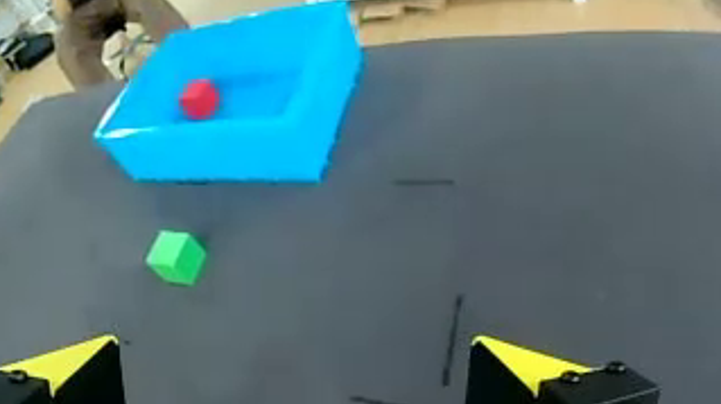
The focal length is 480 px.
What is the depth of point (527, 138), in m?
0.336
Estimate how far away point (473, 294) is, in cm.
27.6
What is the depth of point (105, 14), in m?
1.919
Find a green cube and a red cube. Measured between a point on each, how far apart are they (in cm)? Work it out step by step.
Green cube: at (179, 258), depth ≈ 35.2 cm
Red cube: at (197, 100), depth ≈ 48.5 cm
Offset across the image ≈ 14.4 cm
Depth offset = 48.5 - 35.2 = 13.3 cm
Straight-line distance = sqrt(offset across the image^2 + depth offset^2) = sqrt(14.4^2 + 13.3^2) = 19.6 cm
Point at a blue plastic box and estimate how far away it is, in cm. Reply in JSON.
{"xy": [283, 66], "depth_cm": 49.9}
